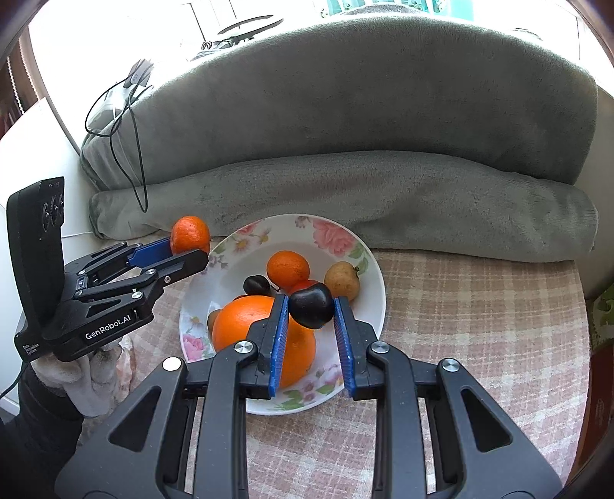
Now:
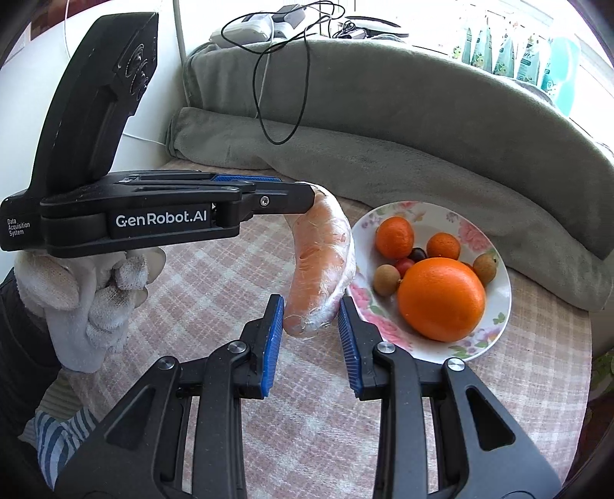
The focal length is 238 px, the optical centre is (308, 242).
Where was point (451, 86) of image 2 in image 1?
[240, 78]
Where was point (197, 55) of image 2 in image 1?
[84, 147]
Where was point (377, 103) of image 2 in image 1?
[196, 135]
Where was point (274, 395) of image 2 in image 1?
hidden
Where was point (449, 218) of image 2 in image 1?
[299, 224]
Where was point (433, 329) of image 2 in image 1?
hidden
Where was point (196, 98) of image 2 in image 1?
[100, 182]
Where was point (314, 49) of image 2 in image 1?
[137, 114]
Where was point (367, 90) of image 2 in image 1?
[184, 129]
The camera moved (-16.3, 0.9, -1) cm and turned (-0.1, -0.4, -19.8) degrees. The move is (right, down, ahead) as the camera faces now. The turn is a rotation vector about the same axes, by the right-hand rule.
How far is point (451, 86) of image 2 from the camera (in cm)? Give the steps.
Same point in image 1: (240, 78)
Lens distortion: too large to triangulate
Depth ≈ 18.1 cm
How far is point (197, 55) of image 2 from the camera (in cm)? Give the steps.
Same point in image 1: (84, 147)
Lens distortion: too large to triangulate
Depth ≈ 31.0 cm
